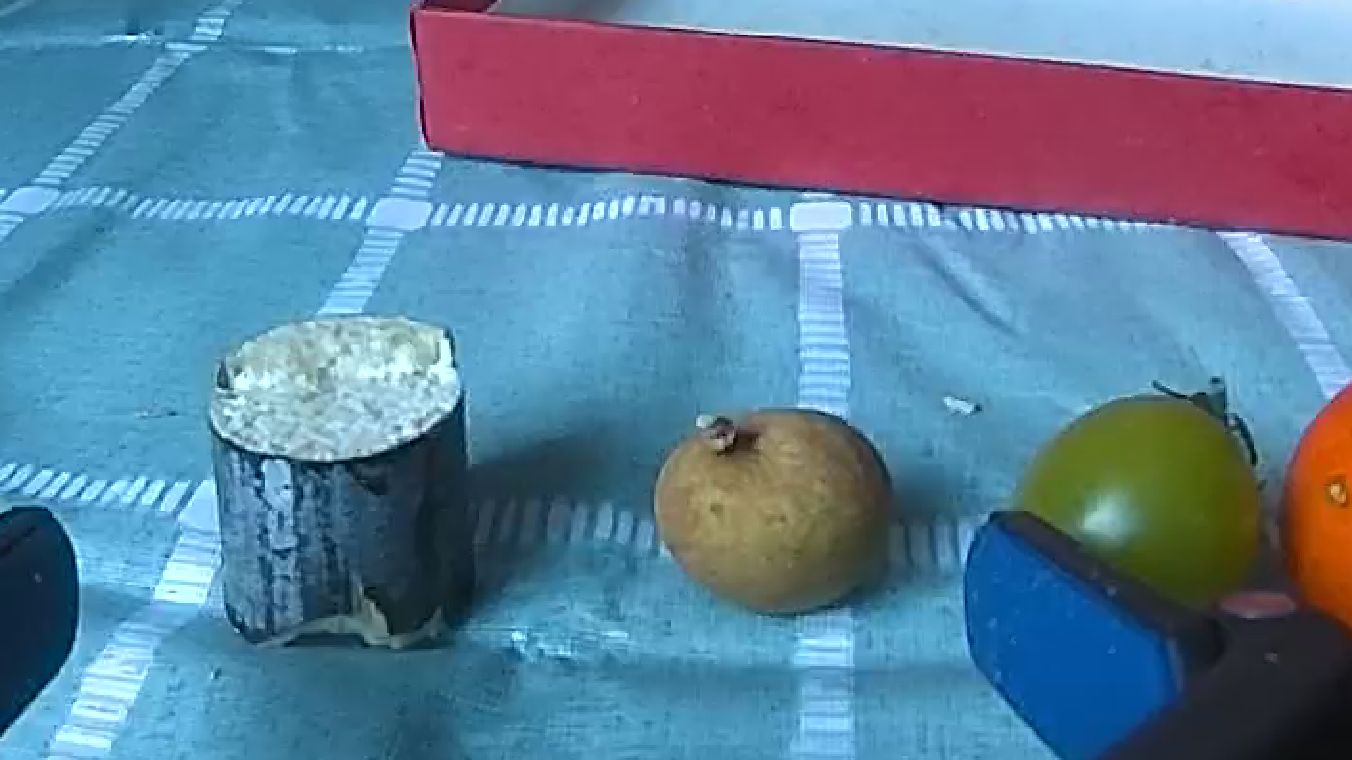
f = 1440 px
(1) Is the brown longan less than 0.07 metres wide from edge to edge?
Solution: Yes.
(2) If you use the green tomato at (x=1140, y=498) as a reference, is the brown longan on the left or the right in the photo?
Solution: Left.
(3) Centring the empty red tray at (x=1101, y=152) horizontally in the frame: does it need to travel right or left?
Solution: Left.
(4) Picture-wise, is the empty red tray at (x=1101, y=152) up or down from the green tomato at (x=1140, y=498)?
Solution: Up.
